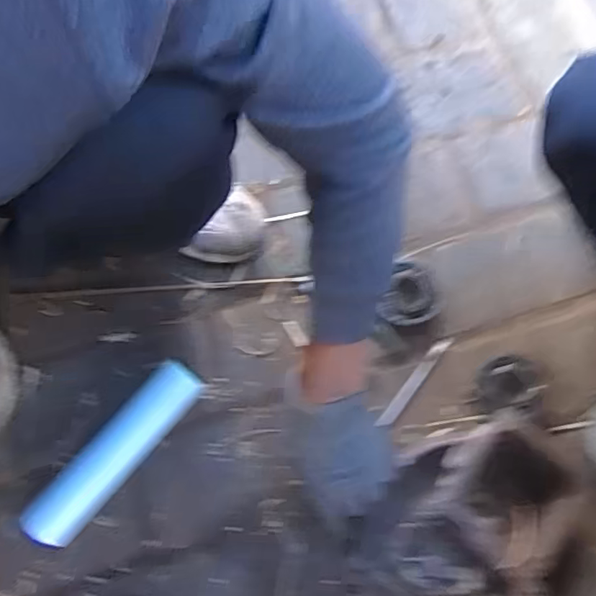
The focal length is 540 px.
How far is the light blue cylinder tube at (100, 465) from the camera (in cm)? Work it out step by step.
Edges: (193, 372), (34, 541)
Actual span ≈ 25.5 cm
Span in the image = sqrt((193 - 34)^2 + (541 - 372)^2) = 232 px
Depth = focal length * actual span / span in the image = 540 * 25.5 / 232 = 59.4 cm
